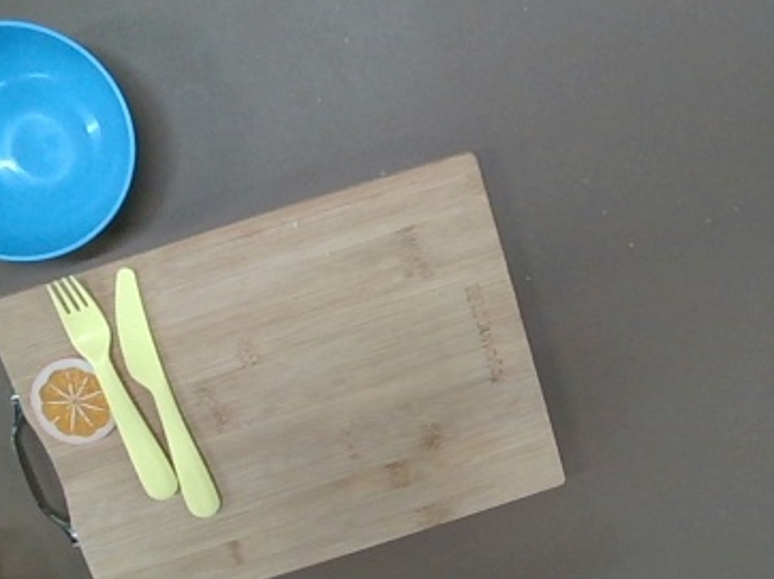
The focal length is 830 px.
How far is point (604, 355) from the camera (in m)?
0.574
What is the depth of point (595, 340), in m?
0.571
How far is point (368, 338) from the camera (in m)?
0.545
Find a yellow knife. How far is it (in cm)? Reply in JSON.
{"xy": [133, 327], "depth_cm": 52.8}
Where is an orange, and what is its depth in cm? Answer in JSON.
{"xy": [71, 407], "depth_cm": 53.3}
